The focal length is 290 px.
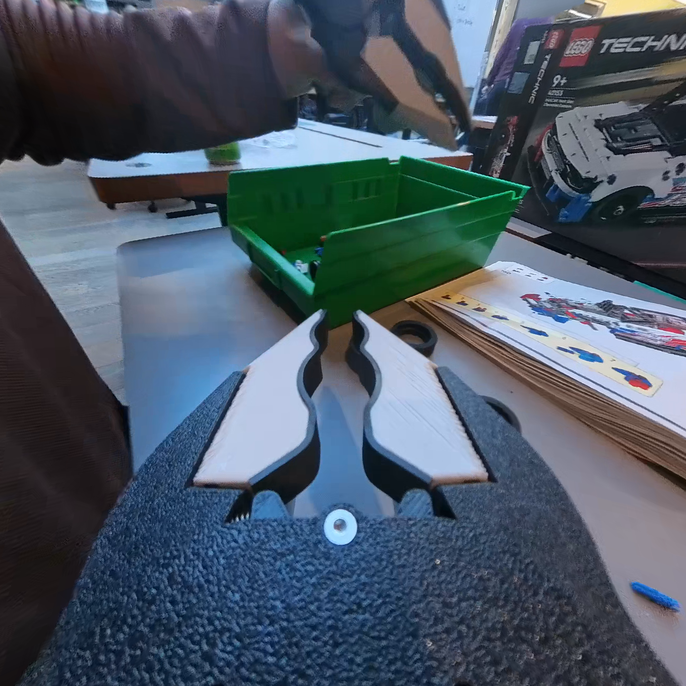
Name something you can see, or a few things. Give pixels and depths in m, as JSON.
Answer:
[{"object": "grey table", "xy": [193, 334], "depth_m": 0.278}, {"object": "instruction booklet", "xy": [556, 334], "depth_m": 0.250}]

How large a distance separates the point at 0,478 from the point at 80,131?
1.017 ft

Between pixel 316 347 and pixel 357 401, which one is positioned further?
pixel 357 401

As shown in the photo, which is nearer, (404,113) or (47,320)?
(47,320)

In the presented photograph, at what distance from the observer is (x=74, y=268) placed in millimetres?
1717

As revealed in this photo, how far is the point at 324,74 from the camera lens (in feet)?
0.768

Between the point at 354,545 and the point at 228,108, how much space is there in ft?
1.162

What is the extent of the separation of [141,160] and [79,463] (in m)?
0.518

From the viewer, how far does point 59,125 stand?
0.262 m

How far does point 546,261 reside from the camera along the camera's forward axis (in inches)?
16.67

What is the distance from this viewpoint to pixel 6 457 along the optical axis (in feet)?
0.427

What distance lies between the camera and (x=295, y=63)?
0.238 metres

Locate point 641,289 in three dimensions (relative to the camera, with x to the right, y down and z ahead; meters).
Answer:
(0.385, -0.068, 0.370)

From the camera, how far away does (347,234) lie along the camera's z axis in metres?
0.217

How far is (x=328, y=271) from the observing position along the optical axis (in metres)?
0.233

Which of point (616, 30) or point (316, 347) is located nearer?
point (316, 347)

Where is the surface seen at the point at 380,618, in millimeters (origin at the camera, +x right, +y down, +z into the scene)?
(5, 40, 41)

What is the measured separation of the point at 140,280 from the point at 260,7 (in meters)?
0.286
